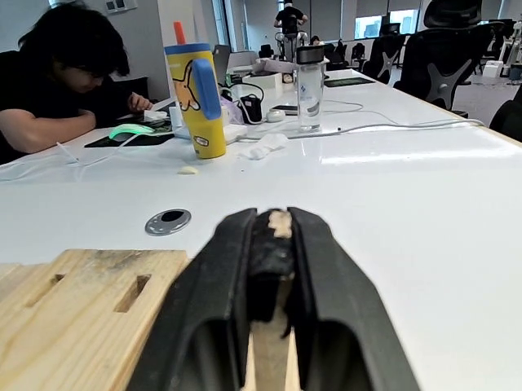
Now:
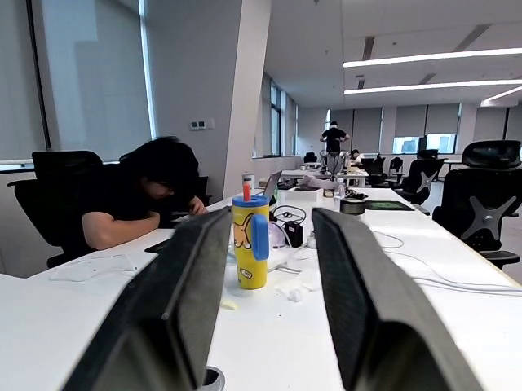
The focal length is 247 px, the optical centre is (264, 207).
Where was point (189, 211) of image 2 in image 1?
[129, 107]
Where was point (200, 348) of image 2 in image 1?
on the gripper
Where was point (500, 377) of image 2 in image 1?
[450, 176]
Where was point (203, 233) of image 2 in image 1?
on the gripper
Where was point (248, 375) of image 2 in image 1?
[214, 211]
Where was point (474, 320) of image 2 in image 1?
[426, 146]
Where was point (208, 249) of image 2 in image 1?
on the gripper
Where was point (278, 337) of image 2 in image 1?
[242, 184]
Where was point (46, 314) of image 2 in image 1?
out of view
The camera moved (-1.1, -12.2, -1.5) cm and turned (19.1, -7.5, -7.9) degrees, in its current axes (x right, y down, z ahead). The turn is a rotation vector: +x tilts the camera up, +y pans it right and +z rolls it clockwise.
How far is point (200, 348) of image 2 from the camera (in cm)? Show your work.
Match in image 1: it moves with the camera, so can't triangulate
Estimated depth ≈ 6.7 cm
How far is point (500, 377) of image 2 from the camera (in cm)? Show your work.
Match in image 1: (450, 176)
Lens distortion: too large to triangulate
Estimated depth ≈ 32.4 cm
